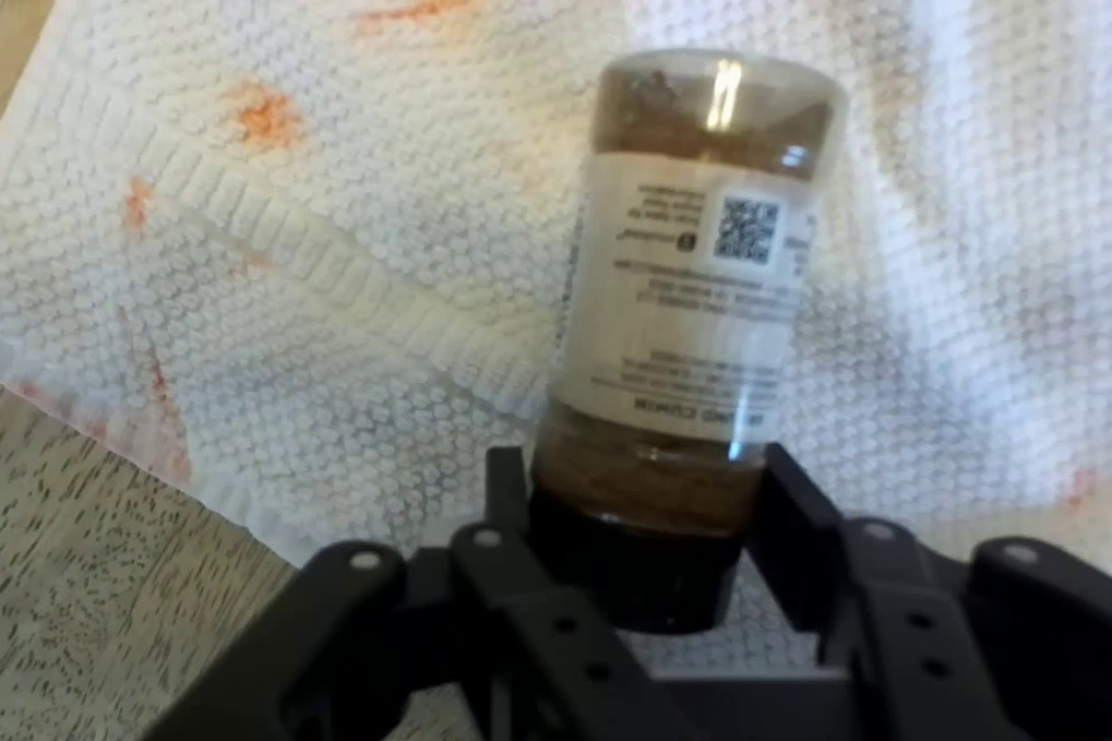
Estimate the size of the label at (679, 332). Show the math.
Physical span ≈ 4.5 cm
Edge pixels: (664, 432), (707, 163)
Apparent span = √((707 − 664)² + (432 − 163)²) = 272 px
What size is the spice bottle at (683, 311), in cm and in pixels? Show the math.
Physical span ≈ 8.1 cm
Edge pixels: (644, 532), (730, 52)
Apparent span = √((730 − 644)² + (532 − 52)²) = 488 px
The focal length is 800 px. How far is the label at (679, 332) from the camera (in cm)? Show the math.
Distance = focal length × physical span / apparent span = 800 × 4.5 / 272 = 13.2 cm
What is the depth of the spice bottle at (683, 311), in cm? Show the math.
Distance = focal length × physical span / apparent span = 800 × 8.1 / 488 = 13.3 cm
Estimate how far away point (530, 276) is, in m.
0.19
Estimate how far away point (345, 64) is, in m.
0.18
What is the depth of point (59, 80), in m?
0.19
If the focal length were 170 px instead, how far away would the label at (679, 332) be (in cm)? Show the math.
Distance = focal length × physical span / apparent span = 170 × 4.5 / 272 = 2.8 cm
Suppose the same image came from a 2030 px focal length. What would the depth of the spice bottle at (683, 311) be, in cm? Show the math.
Distance = focal length × physical span / apparent span = 2030 × 8.1 / 488 = 33.7 cm
